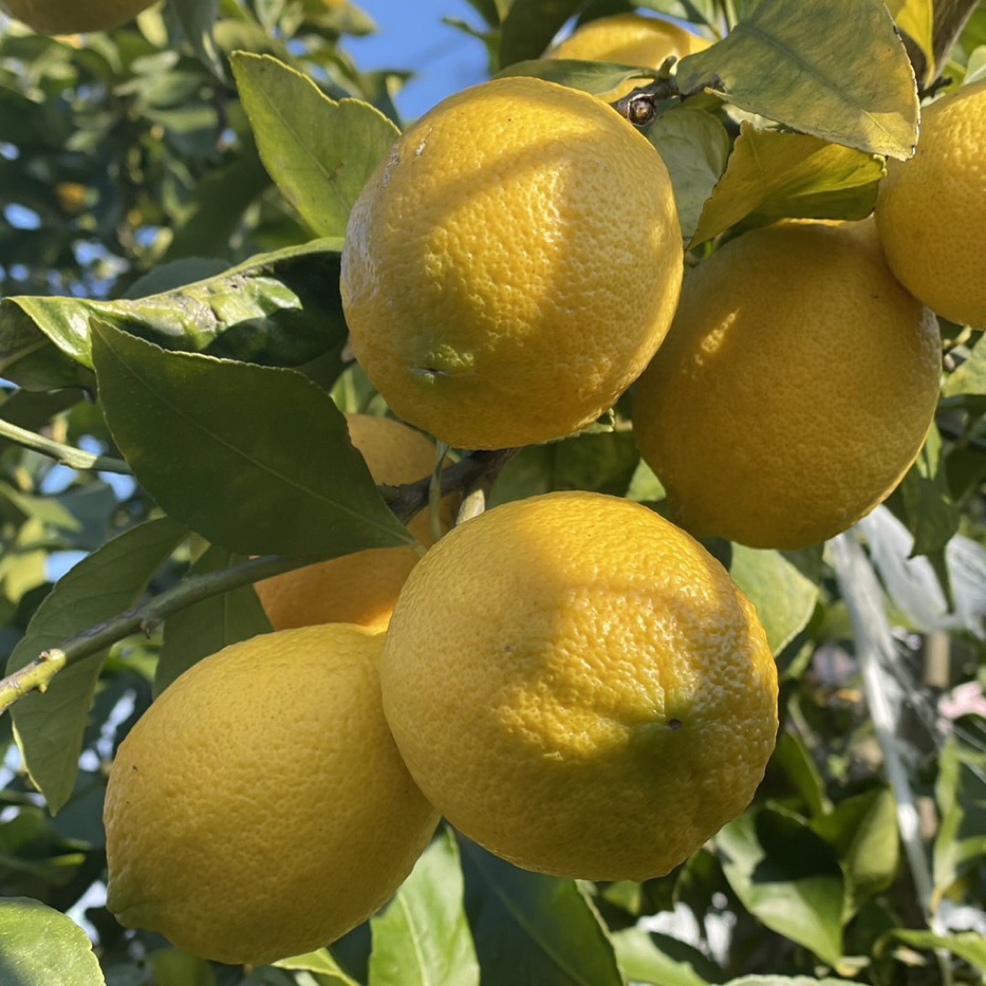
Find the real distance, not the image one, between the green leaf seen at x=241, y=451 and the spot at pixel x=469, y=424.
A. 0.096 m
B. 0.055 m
B
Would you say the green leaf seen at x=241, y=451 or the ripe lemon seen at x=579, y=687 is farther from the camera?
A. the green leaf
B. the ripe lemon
A
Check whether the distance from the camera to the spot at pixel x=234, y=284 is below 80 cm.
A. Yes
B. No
A
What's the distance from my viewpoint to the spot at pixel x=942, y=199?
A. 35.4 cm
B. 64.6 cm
A
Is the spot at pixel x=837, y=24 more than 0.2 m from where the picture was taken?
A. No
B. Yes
B
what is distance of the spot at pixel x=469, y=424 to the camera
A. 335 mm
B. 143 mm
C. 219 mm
A
